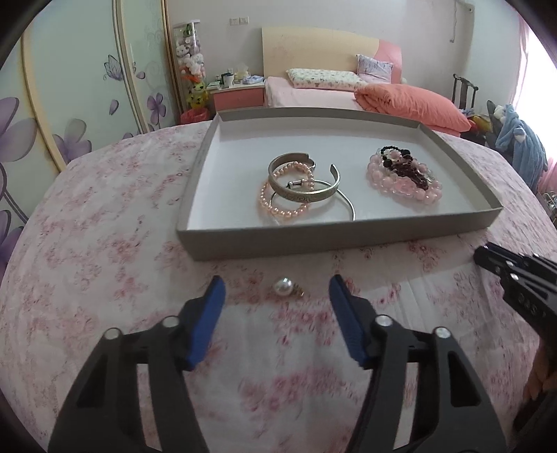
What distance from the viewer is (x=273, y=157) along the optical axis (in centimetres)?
23.4

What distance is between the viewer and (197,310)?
81 millimetres

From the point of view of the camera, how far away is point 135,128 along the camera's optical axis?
110.5 cm

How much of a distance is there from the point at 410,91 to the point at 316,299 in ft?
4.62

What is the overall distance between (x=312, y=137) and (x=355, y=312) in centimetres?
24.2

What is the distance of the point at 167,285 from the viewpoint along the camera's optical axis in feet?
0.45

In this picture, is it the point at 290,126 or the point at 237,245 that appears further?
the point at 290,126

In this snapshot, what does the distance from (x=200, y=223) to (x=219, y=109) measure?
1874 mm

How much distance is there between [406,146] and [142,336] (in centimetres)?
36.3

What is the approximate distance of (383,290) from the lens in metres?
0.13

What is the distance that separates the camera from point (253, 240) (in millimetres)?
133

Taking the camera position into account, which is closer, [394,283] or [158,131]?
[394,283]

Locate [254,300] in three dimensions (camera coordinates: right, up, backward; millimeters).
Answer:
(-15, -47, -132)

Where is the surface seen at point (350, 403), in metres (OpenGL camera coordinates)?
(0.042, -0.101, -0.086)

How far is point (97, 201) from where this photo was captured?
201 millimetres

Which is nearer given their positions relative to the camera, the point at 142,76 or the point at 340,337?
the point at 340,337

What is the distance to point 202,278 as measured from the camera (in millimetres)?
141
